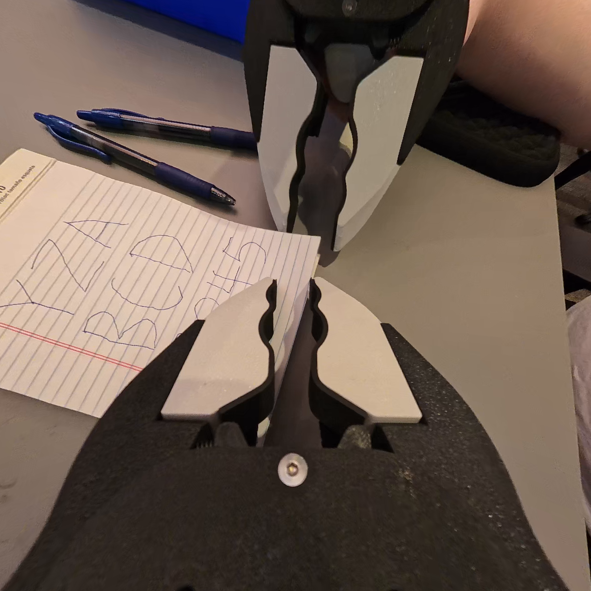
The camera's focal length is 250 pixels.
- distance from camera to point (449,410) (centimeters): 6.5
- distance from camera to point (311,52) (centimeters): 12.7
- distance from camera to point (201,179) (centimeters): 16.6
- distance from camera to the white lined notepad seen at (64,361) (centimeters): 12.7
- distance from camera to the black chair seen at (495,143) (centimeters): 21.4
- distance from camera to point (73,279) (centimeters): 14.0
